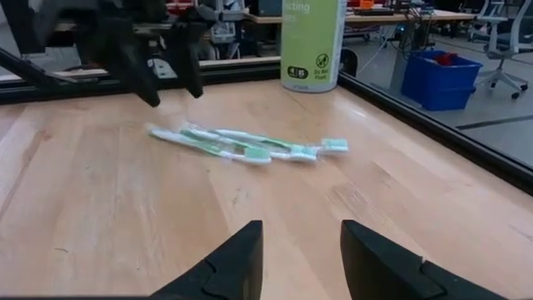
Query: How far ahead of your fingertips is the toothbrush seen at x=255, y=156, counting only the way the gripper faces in meters?
Result: 0.259 m along the approach axis.
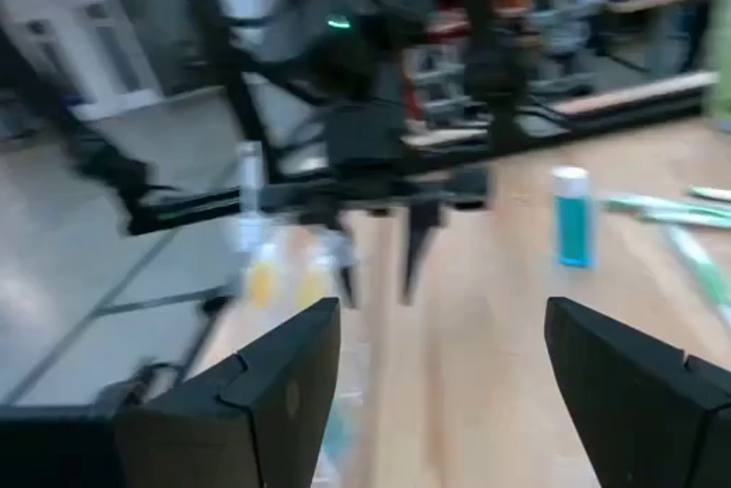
Query: How far ahead of your fingertips is the small blue white-capped tube seen at x=570, y=176, counting only the way the gripper faces in meters?
Result: 0.281 m along the approach axis.
